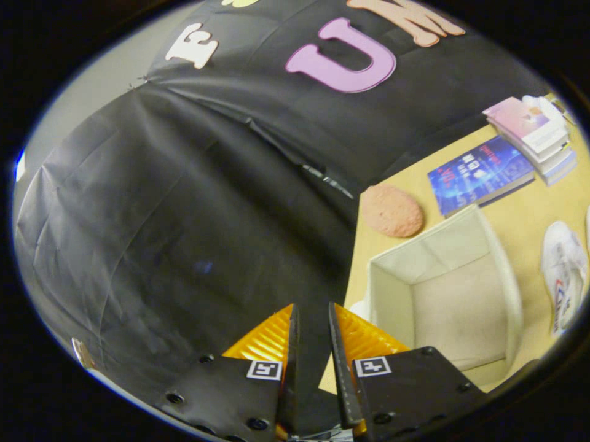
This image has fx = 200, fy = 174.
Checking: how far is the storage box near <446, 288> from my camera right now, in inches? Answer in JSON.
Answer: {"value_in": 10.4}
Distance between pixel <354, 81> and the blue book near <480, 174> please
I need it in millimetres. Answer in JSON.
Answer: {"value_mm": 485}
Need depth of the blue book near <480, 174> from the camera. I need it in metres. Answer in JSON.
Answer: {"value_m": 0.291}
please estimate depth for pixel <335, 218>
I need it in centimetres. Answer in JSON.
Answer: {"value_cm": 80.4}
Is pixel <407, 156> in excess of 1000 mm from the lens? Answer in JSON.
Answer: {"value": false}
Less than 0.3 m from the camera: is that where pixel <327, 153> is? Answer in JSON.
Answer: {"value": false}
